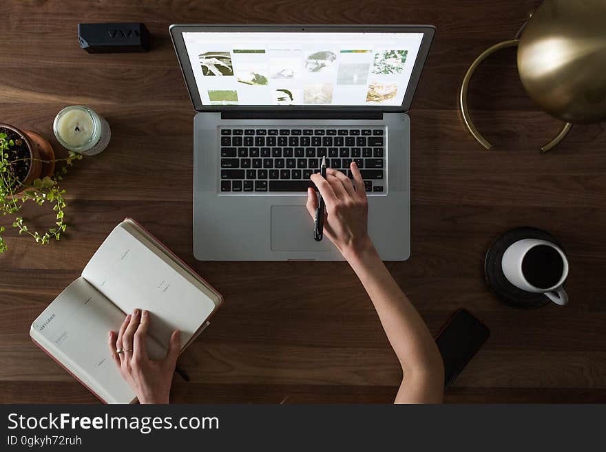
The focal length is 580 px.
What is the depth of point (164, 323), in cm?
90.7
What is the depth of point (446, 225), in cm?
97.8
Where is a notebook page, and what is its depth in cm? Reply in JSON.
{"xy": [147, 285], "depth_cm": 90.9}
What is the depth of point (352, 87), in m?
0.899
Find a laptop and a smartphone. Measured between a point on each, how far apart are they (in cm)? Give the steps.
Laptop: pixel (295, 130), depth: about 95.5 cm
Smartphone: pixel (460, 342), depth: about 95.0 cm
Offset in the image plane: about 44.5 cm
Depth offset = 95.5 - 95.0 = 0.5 cm
Distance = sqrt(offset in the image plane^2 + depth offset^2) = sqrt(44.5^2 + 0.5^2) = 44.5 cm
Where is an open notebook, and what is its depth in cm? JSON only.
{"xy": [118, 296], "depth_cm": 91.8}
